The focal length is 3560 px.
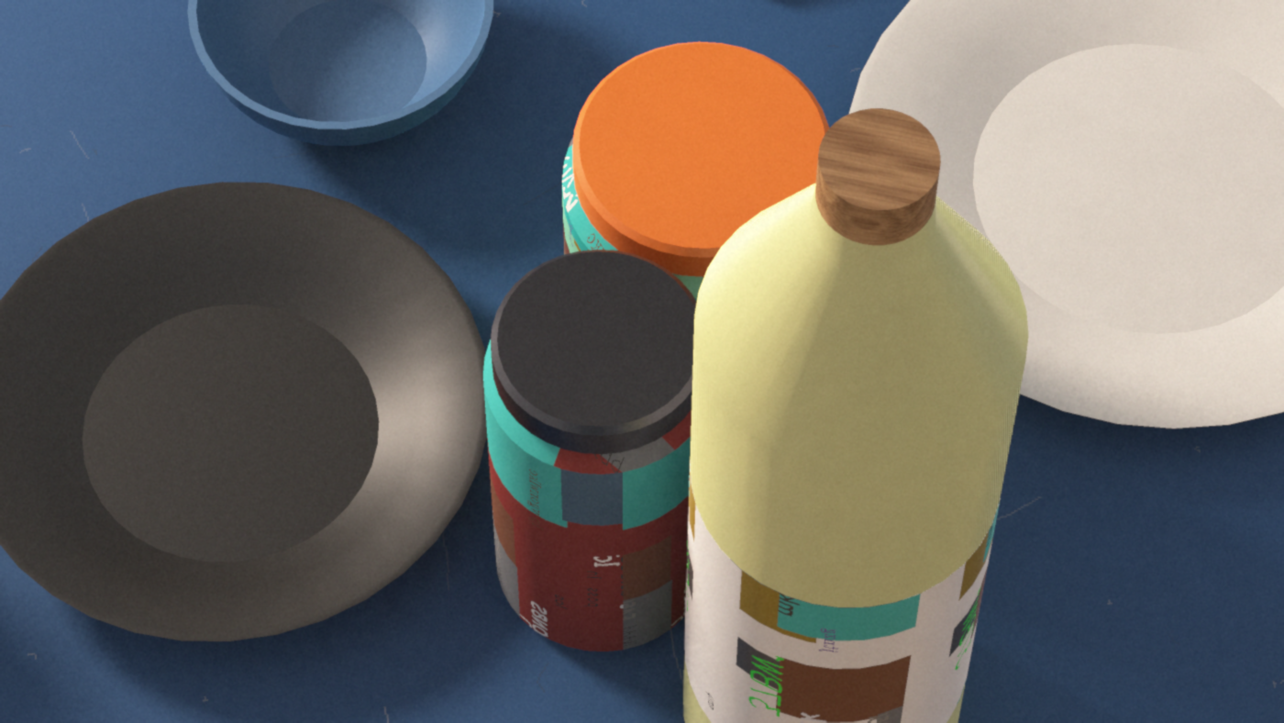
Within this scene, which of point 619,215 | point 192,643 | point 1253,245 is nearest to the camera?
point 619,215

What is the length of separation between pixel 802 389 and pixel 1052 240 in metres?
0.34

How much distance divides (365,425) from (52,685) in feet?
0.44

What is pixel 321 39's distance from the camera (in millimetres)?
1264

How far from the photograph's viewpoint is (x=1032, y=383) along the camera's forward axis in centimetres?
117.6

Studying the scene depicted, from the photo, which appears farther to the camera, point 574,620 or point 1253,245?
point 1253,245

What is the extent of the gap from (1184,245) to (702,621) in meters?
0.27

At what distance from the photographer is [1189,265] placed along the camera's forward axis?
1.22 meters

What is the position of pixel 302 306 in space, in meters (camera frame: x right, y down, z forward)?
(-0.115, -0.018, 1.206)

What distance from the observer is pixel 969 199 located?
48.39 inches

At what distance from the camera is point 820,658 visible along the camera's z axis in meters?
1.01

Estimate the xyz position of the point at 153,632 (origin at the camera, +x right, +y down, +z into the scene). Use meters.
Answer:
(-0.154, 0.086, 1.124)

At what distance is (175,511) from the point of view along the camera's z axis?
116.7cm

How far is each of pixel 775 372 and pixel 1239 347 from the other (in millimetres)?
331

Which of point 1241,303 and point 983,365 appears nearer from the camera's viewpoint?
point 983,365

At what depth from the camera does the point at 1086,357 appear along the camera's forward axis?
1.19 m

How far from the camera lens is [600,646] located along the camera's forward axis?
3.727 feet
